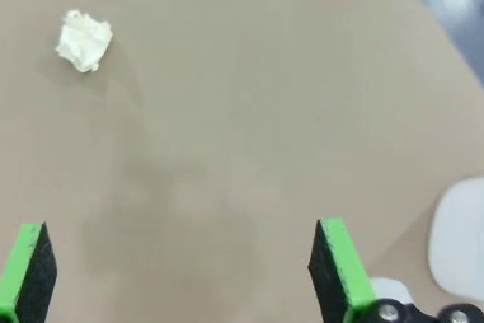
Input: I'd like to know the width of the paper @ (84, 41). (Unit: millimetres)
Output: 46mm
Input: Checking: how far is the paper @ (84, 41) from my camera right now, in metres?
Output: 0.445m
